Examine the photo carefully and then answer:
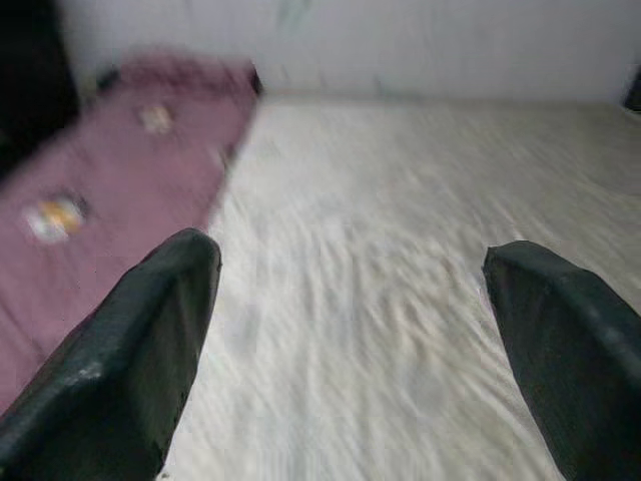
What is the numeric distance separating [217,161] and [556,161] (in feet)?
2.710

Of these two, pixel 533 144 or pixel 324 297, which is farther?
pixel 533 144

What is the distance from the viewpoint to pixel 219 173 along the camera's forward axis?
34.02 inches

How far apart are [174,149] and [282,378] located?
65.0 centimetres

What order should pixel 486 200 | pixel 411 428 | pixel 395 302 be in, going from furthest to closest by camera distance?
pixel 486 200 > pixel 395 302 > pixel 411 428

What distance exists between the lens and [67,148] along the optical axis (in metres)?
0.936

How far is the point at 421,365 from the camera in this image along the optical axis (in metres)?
0.515

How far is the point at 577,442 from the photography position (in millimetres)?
70

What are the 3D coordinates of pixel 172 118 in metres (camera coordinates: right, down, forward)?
(-0.396, -0.313, 1.084)

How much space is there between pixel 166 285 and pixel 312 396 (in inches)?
17.43

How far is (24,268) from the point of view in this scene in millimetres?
621

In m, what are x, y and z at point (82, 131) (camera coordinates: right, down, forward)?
(-0.594, -0.259, 1.011)

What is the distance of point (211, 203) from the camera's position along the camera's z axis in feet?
2.587

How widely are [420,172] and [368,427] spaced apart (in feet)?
2.072

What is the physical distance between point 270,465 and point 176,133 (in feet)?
2.718

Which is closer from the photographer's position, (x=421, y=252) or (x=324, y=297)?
(x=324, y=297)

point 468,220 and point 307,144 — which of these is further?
point 307,144

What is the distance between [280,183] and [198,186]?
172 mm

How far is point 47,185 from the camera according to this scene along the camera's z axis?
82.0 centimetres

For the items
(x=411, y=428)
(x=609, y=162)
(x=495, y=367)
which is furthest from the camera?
(x=609, y=162)

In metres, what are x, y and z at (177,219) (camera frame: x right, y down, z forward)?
(-0.257, -0.029, 0.728)

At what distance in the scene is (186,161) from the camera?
35.24 inches

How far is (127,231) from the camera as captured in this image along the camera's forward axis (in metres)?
0.695
